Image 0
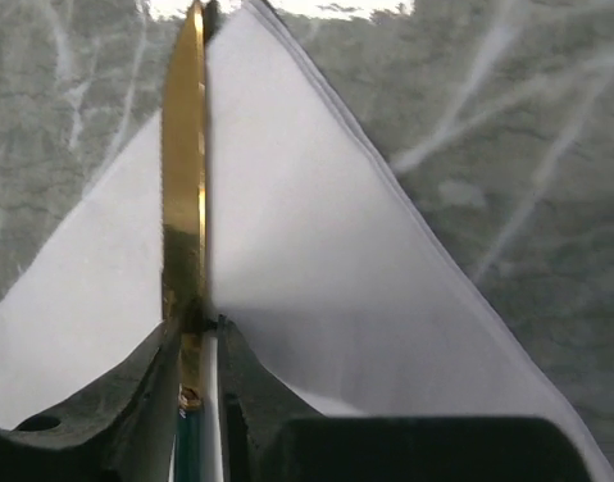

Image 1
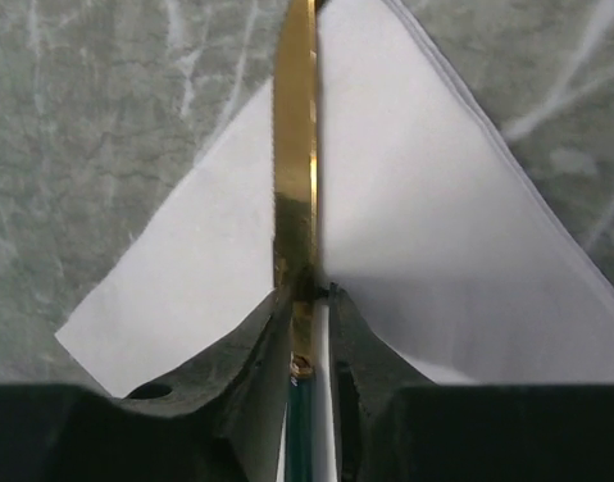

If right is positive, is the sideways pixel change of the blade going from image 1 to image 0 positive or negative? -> negative
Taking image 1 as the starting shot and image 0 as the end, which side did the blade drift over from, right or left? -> right
